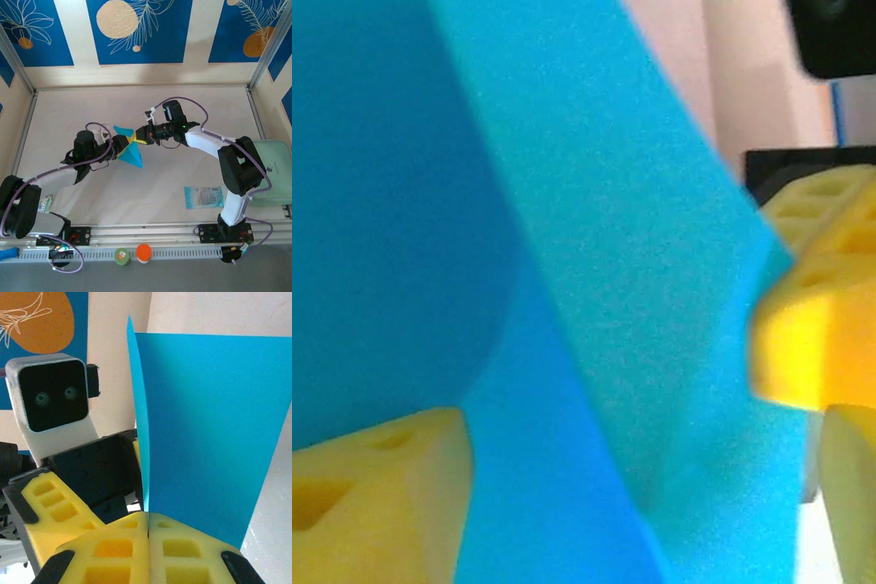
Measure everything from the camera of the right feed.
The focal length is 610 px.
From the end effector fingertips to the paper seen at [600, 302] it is 2.9 cm.
